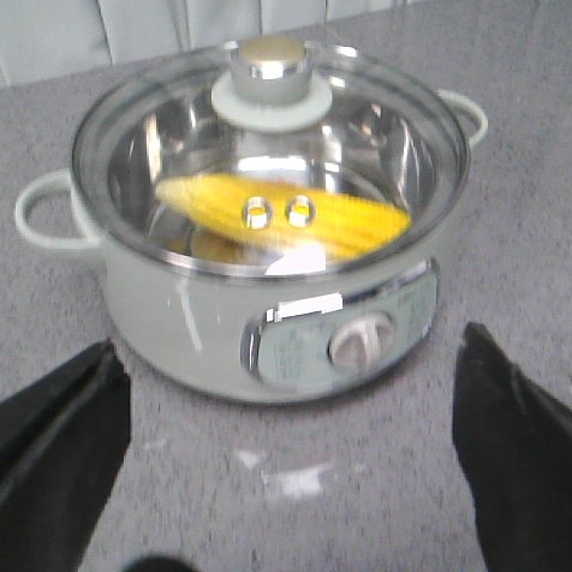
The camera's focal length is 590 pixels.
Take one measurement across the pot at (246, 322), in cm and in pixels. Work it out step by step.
Real size: about 23.4 cm
Edges: (77, 133), (439, 291)
Size in pixels = sqrt((439 - 77)^2 + (291 - 133)^2) = 395 px
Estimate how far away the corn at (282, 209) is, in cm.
39.6
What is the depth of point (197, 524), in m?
0.333
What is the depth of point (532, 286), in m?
0.462
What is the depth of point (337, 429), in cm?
37.4
